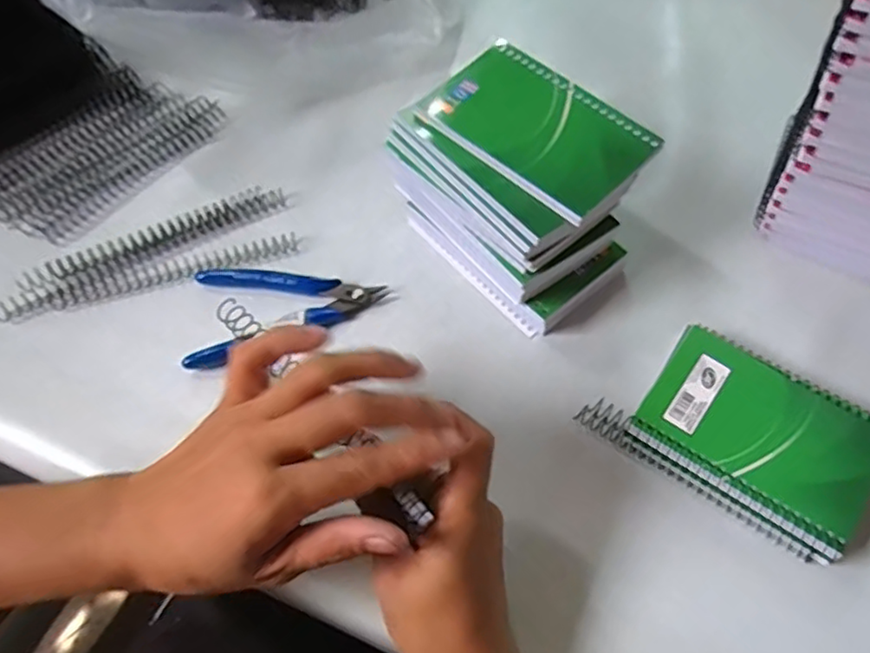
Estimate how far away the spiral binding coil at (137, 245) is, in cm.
43.1
